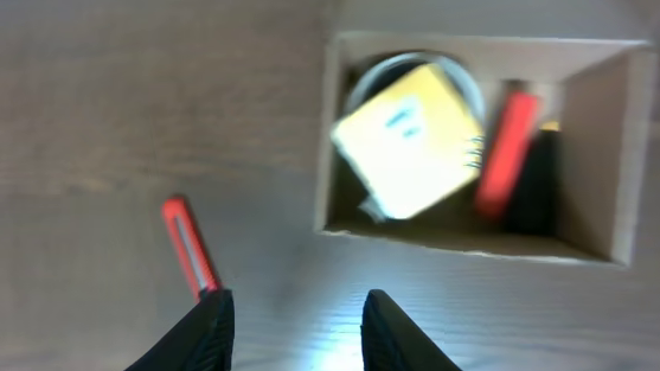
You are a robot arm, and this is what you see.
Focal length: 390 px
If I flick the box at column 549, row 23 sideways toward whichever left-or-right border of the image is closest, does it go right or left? right
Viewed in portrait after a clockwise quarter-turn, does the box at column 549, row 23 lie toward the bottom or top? bottom
